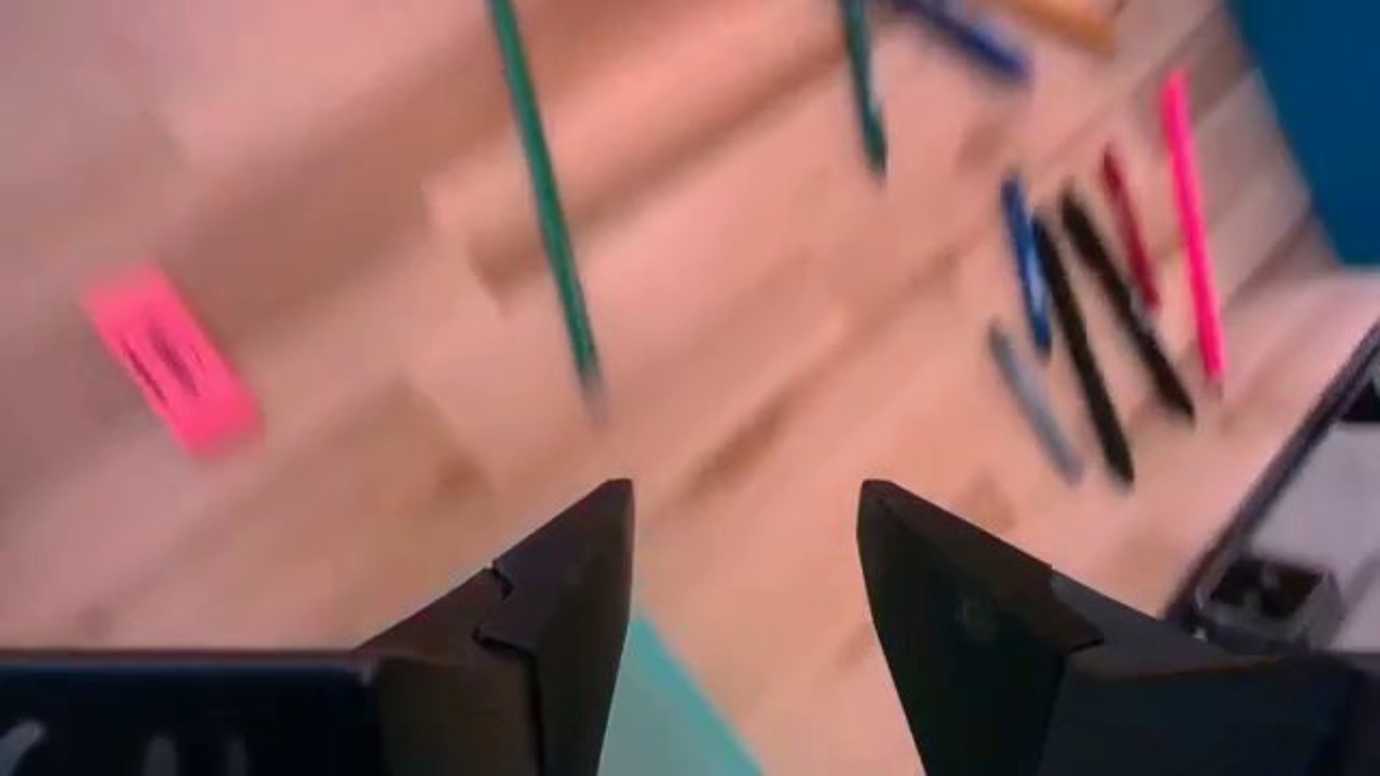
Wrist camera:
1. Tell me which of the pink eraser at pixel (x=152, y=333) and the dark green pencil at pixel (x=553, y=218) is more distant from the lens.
The dark green pencil.
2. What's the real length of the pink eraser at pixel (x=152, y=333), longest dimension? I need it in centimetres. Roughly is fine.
6 cm.
